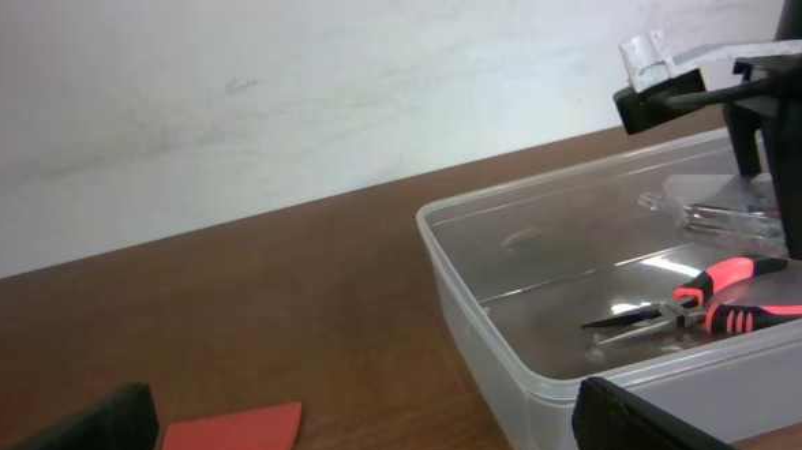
**Question:** If the orange scraper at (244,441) drifted to the left in the image and the handle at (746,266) didn't move, would the two get closer horizontally?
**Answer:** no

**Question:** If I'm looking into the lens and want the handle moved next to the orange scraper, do I move it to my left or right?
**Answer:** right

**Question:** Counting pixel rows from the top of the image, which of the orange scraper or the handle has the higher row index?
**Answer:** the orange scraper

**Question:** Reading the image from its top edge downward, does the orange scraper come before the handle?
**Answer:** no

